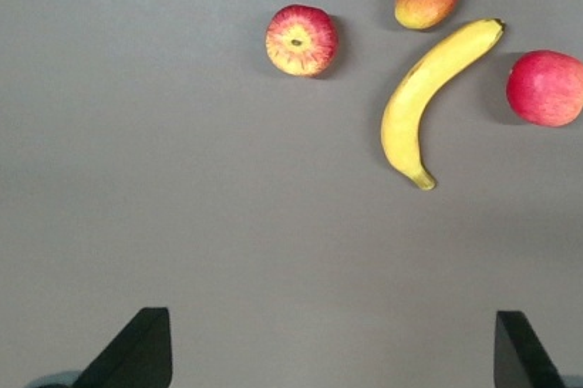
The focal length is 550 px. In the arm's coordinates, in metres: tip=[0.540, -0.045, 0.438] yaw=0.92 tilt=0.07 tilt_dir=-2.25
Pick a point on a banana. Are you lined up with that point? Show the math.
Banana: at (410, 101)
Going straight down, the gripper lands at: (387, 155)
Error right in the image: about 0.024 m
Error up in the image: about 0.057 m
Image right, in the arm's axes = (cos(yaw), sin(yaw)) = (cos(0.92), sin(0.92)) = (0.606, 0.796)
Image up, in the arm's axes = (-sin(yaw), cos(yaw)) = (-0.796, 0.606)
Move = error right * image right + error up * image up = 0.024 * (0.606, 0.796) + 0.057 * (-0.796, 0.606) = (-0.031, 0.054) m
Goal = tip + move = (0.540, -0.045) + (-0.031, 0.054) = (0.509, 0.009) m
Length of the move = sqrt((-0.031)^2 + 0.054^2) = 0.062 m
Lined up (within 0.02 m)? 0.062 >= 0.02, so no
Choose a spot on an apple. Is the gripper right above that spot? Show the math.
Apple: at (302, 40)
Going straight down, the gripper lands at: (387, 155)
Error right in the image: about -0.079 m
Error up in the image: about 0.119 m
Image right, in the arm's axes = (cos(yaw), sin(yaw)) = (cos(0.92), sin(0.92)) = (0.606, 0.796)
Image up, in the arm's axes = (-sin(yaw), cos(yaw)) = (-0.796, 0.606)
Move = error right * image right + error up * image up = -0.079 * (0.606, 0.796) + 0.119 * (-0.796, 0.606) = (-0.143, 0.009) m
Goal = tip + move = (0.540, -0.045) + (-0.143, 0.009) = (0.397, -0.036) m
Length of the move = sqrt((-0.143)^2 + 0.009^2) = 0.143 m
Lined up (within 0.02 m)? 0.143 >= 0.02, so no
